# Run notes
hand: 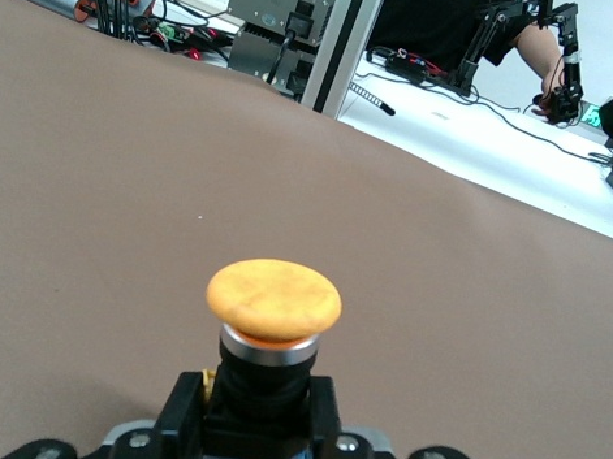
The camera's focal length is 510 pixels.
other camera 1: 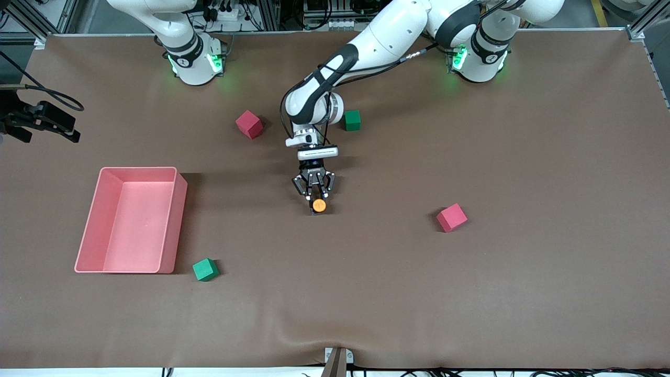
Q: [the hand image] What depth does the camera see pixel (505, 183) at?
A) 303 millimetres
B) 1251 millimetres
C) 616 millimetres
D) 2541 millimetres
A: C) 616 millimetres
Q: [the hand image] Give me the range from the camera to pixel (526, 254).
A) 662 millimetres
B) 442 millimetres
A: B) 442 millimetres
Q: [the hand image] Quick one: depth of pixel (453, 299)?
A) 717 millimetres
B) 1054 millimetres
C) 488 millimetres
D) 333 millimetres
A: D) 333 millimetres
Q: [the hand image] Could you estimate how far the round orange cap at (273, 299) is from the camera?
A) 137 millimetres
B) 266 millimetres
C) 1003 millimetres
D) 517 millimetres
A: A) 137 millimetres
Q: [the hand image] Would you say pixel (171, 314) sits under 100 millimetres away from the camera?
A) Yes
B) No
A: B) No
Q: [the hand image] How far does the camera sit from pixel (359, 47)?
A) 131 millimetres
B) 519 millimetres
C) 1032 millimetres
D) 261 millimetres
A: B) 519 millimetres
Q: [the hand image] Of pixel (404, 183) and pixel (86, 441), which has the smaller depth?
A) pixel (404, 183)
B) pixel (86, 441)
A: B) pixel (86, 441)
